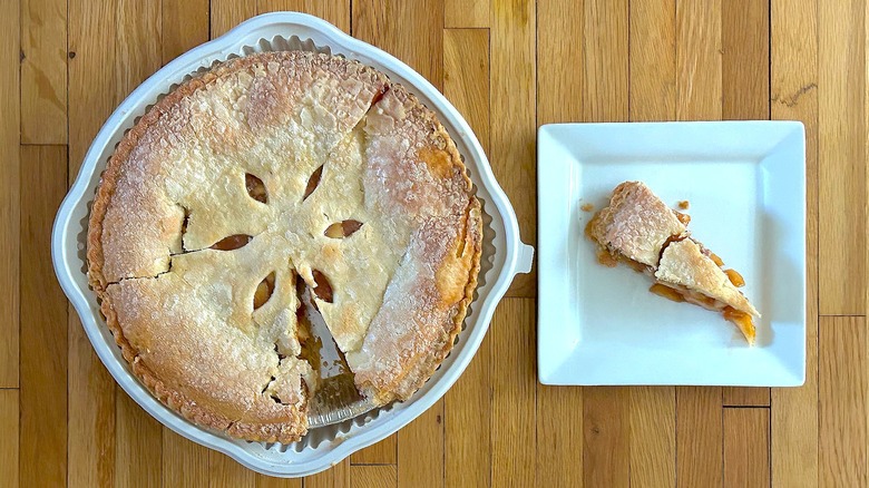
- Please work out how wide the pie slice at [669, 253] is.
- about 2.4in
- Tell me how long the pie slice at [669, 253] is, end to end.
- about 5.7in
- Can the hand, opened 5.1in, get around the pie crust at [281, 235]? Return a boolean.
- false
